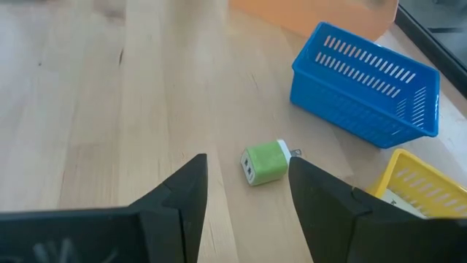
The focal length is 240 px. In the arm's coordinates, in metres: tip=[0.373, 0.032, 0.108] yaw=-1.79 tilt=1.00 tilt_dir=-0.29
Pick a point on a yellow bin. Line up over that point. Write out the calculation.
Yellow bin: pixel (433, 193)
Going straight down, the gripper lands at: (229, 234)
Offset right in the picture ~ 0.176 m
Offset up in the picture ~ 0.031 m
Picture right, in the arm's axes = (cos(yaw), sin(yaw)) = (cos(-1.79), sin(-1.79)) = (-0.217, -0.976)
Picture up, in the arm's axes = (-sin(yaw), cos(yaw)) = (0.976, -0.217)
Move = offset right * picture right + offset up * picture up = 0.176 * (-0.217, -0.976) + 0.031 * (0.976, -0.217) = (-0.008, -0.179) m
New position = tip + move = (0.373, 0.032) + (-0.008, -0.179) = (0.365, -0.147) m
Distance to move = sqrt((-0.008)**2 + (-0.179)**2) = 0.179 m
Already lined up (within 0.02 m)? 0.179 >= 0.02, so no
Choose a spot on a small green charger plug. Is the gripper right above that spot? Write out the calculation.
Small green charger plug: pixel (265, 160)
Going straight down, the gripper lands at: (229, 234)
Offset right in the picture ~ 0.028 m
Offset up in the picture ~ 0.057 m
Picture right, in the arm's axes = (cos(yaw), sin(yaw)) = (cos(-1.79), sin(-1.79)) = (-0.217, -0.976)
Picture up, in the arm's axes = (-sin(yaw), cos(yaw)) = (0.976, -0.217)
Move = offset right * picture right + offset up * picture up = 0.028 * (-0.217, -0.976) + 0.057 * (0.976, -0.217) = (0.050, -0.040) m
New position = tip + move = (0.373, 0.032) + (0.050, -0.040) = (0.423, -0.008) m
Distance to move = sqrt(0.050**2 + (-0.040)**2) = 0.064 m
Lined up (within 0.02 m)? 0.064 >= 0.02, so no
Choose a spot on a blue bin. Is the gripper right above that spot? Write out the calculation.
Blue bin: pixel (362, 86)
Going straight down, the gripper lands at: (229, 234)
Offset right in the picture ~ 0.181 m
Offset up in the picture ~ 0.196 m
Picture right, in the arm's axes = (cos(yaw), sin(yaw)) = (cos(-1.79), sin(-1.79)) = (-0.217, -0.976)
Picture up, in the arm's axes = (-sin(yaw), cos(yaw)) = (0.976, -0.217)
Move = offset right * picture right + offset up * picture up = 0.181 * (-0.217, -0.976) + 0.196 * (0.976, -0.217) = (0.152, -0.219) m
New position = tip + move = (0.373, 0.032) + (0.152, -0.219) = (0.525, -0.187) m
Distance to move = sqrt(0.152**2 + (-0.219)**2) = 0.267 m
Lined up (within 0.02 m)? 0.267 >= 0.02, so no
